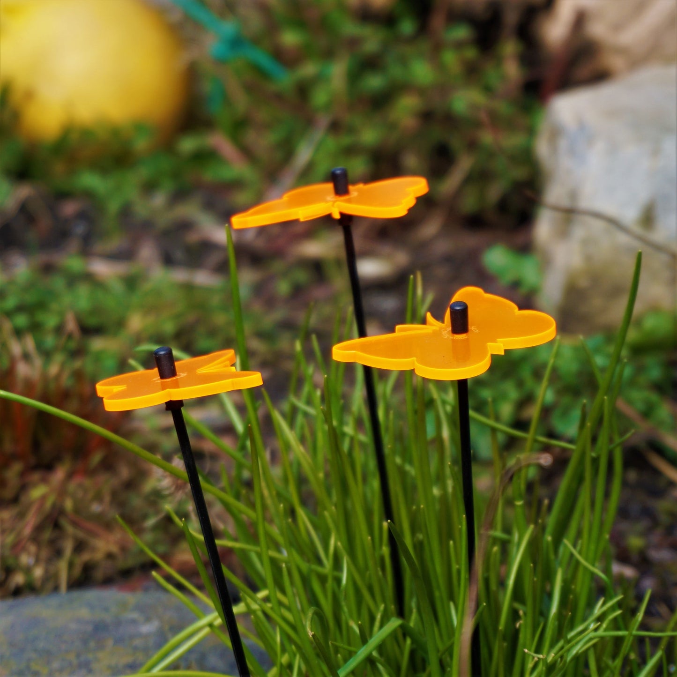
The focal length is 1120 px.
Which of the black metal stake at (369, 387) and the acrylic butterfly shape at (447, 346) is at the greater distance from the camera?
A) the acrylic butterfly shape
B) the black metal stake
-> B) the black metal stake
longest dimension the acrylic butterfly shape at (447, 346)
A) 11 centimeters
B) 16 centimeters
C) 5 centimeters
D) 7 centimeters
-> D) 7 centimeters
